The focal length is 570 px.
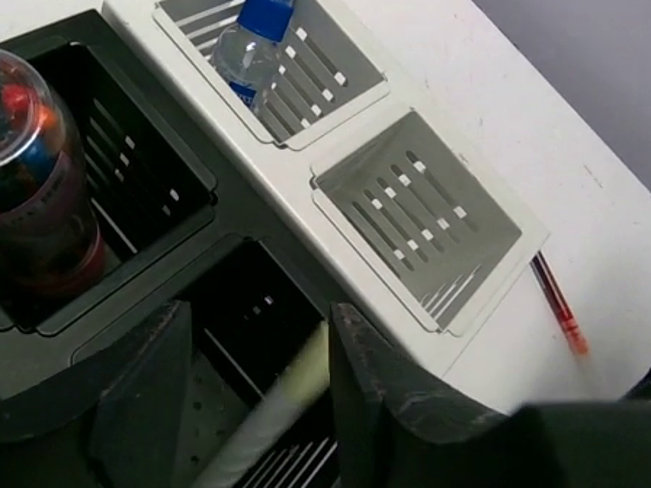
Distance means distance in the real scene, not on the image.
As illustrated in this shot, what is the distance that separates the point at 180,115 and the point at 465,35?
0.412m

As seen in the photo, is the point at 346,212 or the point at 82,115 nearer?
the point at 82,115

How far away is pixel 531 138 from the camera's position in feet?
1.704

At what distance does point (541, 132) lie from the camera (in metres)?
0.531

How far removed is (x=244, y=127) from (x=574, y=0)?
47.9cm

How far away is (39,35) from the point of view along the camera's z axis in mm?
188

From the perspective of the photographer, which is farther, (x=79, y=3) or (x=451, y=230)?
(x=79, y=3)

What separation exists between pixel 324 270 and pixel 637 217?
0.445 m

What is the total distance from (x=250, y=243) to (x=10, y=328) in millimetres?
80

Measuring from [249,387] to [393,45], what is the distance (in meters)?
0.333

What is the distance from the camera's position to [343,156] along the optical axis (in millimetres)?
230

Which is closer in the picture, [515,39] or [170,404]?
[170,404]

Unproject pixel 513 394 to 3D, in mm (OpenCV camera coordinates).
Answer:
(125, 101, 391)

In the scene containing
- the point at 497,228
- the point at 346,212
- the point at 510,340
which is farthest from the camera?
the point at 510,340

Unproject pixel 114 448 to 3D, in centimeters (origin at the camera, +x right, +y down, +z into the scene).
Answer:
(-3.1, 3.0, 8.2)

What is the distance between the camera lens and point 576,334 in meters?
0.435

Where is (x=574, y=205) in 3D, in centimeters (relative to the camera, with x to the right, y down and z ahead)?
(21.3, -3.3, 50.7)

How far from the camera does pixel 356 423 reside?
9.5 cm

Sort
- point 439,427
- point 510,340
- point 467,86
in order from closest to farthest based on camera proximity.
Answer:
1. point 439,427
2. point 510,340
3. point 467,86

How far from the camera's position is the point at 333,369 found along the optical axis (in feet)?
0.441

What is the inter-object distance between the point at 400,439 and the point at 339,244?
15.0cm

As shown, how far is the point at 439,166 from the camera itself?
270 millimetres

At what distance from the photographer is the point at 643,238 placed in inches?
21.01
